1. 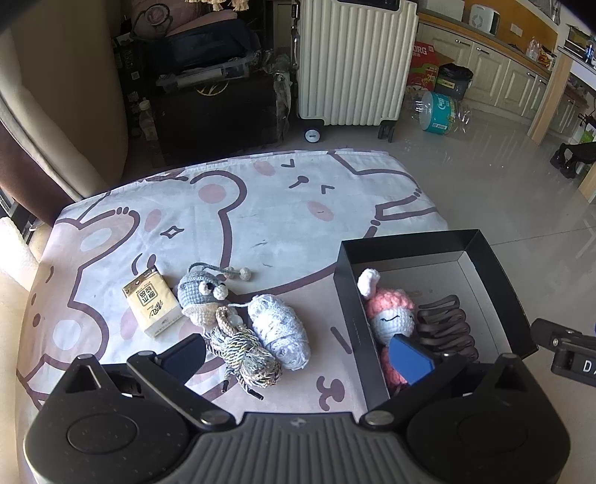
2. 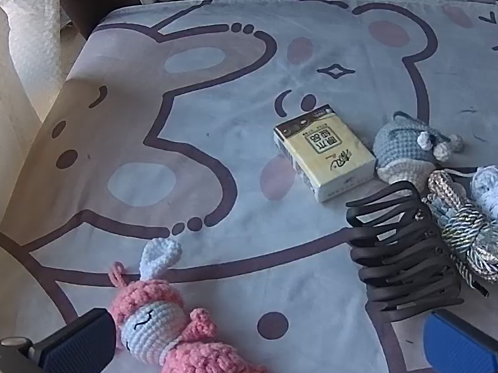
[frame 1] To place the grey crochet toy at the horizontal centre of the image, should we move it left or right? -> right
